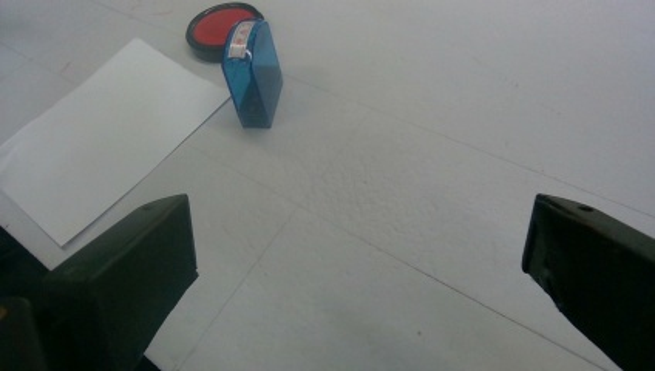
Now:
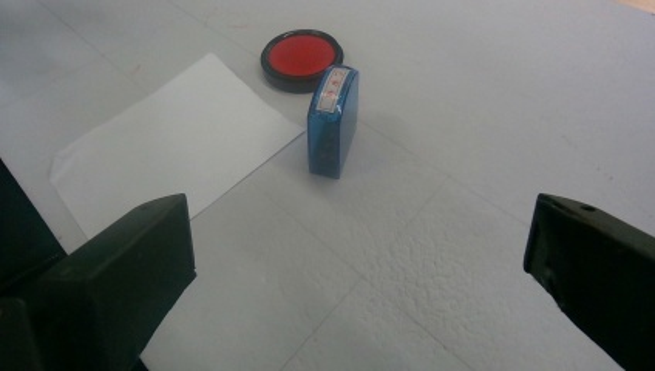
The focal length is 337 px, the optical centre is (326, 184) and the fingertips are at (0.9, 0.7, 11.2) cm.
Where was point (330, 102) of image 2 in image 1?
[240, 49]
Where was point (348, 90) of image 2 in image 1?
[255, 36]
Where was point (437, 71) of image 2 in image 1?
[355, 22]
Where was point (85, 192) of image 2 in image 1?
[28, 182]
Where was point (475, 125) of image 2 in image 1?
[393, 62]
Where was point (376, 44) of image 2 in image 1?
[295, 7]
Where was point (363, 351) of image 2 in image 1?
[305, 266]
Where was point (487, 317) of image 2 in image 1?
[415, 218]
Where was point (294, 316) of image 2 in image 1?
[239, 249]
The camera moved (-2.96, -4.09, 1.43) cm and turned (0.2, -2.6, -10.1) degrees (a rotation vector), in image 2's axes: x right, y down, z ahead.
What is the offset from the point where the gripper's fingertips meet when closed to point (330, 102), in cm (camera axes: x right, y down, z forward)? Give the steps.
Same point in image 1: (240, 49)
Lens distortion: small
With the camera's turn undone = (240, 49) rotated by (-0.2, 2.6, 10.1) degrees = (281, 40)
Shift in y = 40 - 102 = -62 px
Pixels from centre = 40 - 184 = -144 px
Depth = (focal length · move down - pixels from centre · move ahead) / shift = (337 · (-4.09) - (-144) · 1.43) / (-62) = (-1378.33 - (-205.92)) / (-62) = -1172.41 / (-62) = 18.9 cm
Right of the camera = (x - centre x) · depth / focal length = (330 - 326) · 18.9 / 337 = 0.2 cm
Down from the camera = (y - centre y) · depth / focal length = (102 - 184) · 18.9 / 337 = -4.6 cm
Offset = (right, down, depth) - fingertips = (0.2, -4.6, 18.9) - (0.9, 0.7, 11.2) = (-0.7, -5.3, 7.7) cm
If I closed now, would that point be between the fingertips? no
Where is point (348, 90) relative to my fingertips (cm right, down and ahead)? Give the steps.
Same point in image 1: (255, 36)
Lens distortion: small
With the camera's turn undone = (255, 36) rotated by (-0.2, 2.6, 10.1) degrees = (297, 30)
Shift in y = 30 - 90 = -60 px
Pixels from centre = 30 - 184 = -154 px
Depth = (focal length · move down - pixels from centre · move ahead) / shift = (337 · (-4.09) - (-154) · 1.43) / (-60) = (-1378.33 - (-220.22)) / (-60) = -1158.11 / (-60) = 19.3 cm
Right of the camera = (x - centre x) · depth / focal length = (348 - 326) · 19.3 / 337 = 1.3 cm
Down from the camera = (y - centre y) · depth / focal length = (90 - 184) · 19.3 / 337 = -5.4 cm
Offset = (right, down, depth) - fingertips = (1.3, -5.4, 19.3) - (0.9, 0.7, 11.2) = (0.4, -6.1, 8.1) cm
If I closed now, would that point be between the fingertips? no
